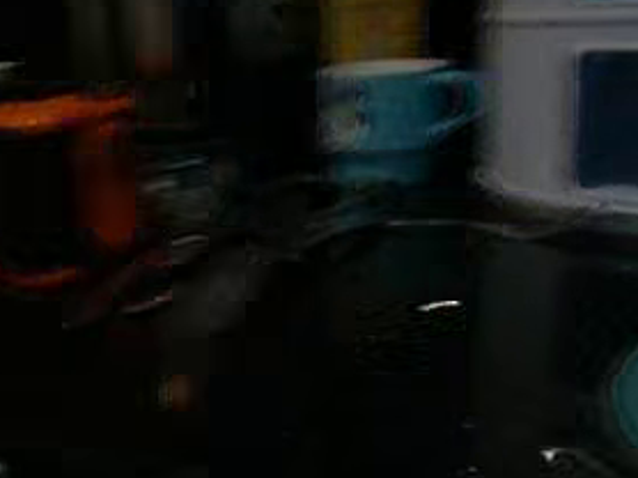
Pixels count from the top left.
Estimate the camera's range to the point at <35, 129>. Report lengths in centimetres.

46.4 centimetres

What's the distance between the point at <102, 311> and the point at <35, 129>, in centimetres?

10.1 centimetres

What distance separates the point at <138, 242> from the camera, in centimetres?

51.7 centimetres

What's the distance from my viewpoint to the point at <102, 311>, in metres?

0.435 metres

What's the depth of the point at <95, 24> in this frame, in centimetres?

69.2 centimetres

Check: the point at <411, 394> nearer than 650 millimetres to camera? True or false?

True

